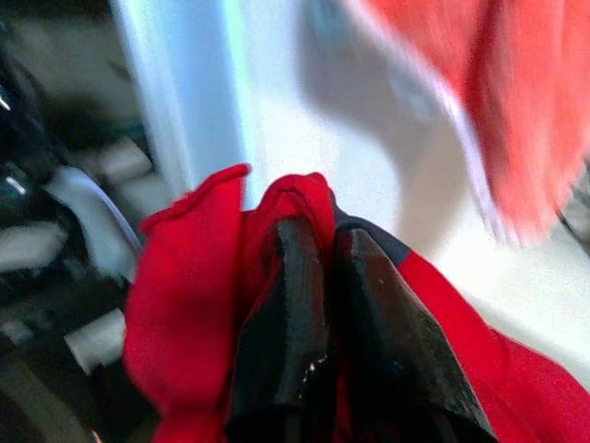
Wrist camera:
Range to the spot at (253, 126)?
~20.9 cm
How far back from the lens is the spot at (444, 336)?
~6.3 cm
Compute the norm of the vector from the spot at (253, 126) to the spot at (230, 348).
~14.4 cm
